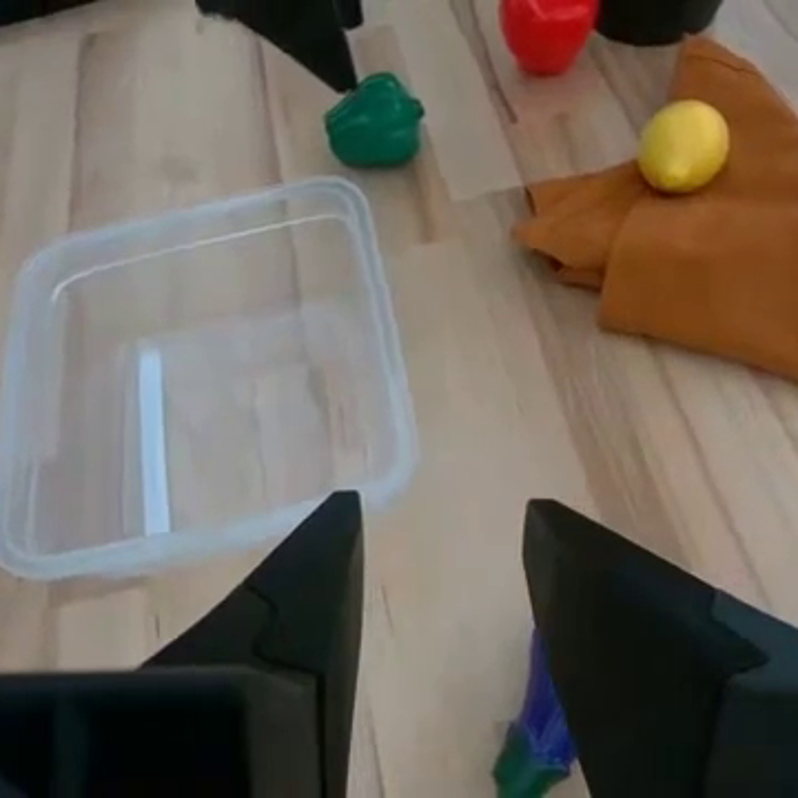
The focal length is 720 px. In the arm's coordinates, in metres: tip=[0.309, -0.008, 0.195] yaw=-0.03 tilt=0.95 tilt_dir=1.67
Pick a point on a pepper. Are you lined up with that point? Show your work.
Pepper: at (373, 120)
Going straight down, the gripper lands at: (486, 736)
Error right in the picture ≈ -0.036 m
Error up in the picture ≈ 0.311 m
Picture right, in the arm's axes = (cos(yaw), sin(yaw)) = (cos(-0.03), sin(-0.03)) = (1.000, -0.030)
Picture up, in the arm's axes = (-sin(yaw), cos(yaw)) = (0.030, 1.000)
Move = error right × picture right + error up × picture up = -0.036 × (1.000, -0.030) + 0.311 × (0.030, 1.000) = (-0.027, 0.312) m
Target = tip + move = (0.309, -0.008) + (-0.027, 0.312) = (0.282, 0.304) m
Length of the move = √((-0.027)² + 0.312²) = 0.313 m
Lined up (within 0.02 m)? 0.313 ≥ 0.02, so no
